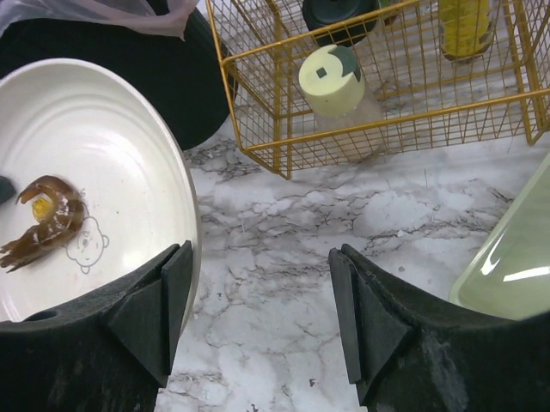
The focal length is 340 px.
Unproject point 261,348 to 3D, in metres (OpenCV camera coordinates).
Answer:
(-0.019, 0.164, 0.395)

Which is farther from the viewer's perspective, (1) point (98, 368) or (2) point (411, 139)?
(2) point (411, 139)

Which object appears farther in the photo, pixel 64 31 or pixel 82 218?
pixel 64 31

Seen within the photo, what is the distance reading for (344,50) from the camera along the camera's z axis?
0.859 feet

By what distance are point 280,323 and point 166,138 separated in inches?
11.49

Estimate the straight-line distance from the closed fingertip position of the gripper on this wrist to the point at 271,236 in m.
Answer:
0.270

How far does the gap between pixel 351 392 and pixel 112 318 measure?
338 millimetres

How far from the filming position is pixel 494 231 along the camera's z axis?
0.251 metres

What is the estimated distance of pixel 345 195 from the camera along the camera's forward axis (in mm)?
390

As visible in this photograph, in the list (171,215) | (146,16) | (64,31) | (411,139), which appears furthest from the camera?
(411,139)

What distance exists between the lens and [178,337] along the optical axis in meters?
0.125

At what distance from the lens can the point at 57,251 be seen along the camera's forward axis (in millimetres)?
209

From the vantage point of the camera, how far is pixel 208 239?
1.505 feet

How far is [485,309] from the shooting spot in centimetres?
30.9

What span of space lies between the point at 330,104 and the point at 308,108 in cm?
16.9

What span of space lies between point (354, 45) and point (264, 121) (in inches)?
7.63

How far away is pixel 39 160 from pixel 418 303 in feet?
0.751

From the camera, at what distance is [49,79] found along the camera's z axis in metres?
0.177

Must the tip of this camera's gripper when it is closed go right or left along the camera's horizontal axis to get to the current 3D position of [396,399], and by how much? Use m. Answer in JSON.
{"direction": "right", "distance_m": 0.033}

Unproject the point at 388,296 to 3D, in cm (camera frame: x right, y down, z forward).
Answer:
(2.8, 2.2, 8.5)

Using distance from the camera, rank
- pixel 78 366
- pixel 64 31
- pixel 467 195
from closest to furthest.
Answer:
pixel 78 366
pixel 64 31
pixel 467 195

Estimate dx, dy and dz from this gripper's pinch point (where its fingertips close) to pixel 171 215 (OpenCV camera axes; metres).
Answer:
(-0.049, -0.016, 0.025)

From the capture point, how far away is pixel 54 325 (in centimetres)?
6.1

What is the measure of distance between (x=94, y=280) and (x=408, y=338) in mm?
190

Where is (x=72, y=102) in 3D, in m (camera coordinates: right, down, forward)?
(-0.116, -0.060, 0.188)

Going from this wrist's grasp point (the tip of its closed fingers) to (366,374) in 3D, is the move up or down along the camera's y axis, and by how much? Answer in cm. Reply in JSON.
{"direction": "down", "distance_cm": 2.8}

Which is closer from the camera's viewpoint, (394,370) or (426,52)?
(394,370)
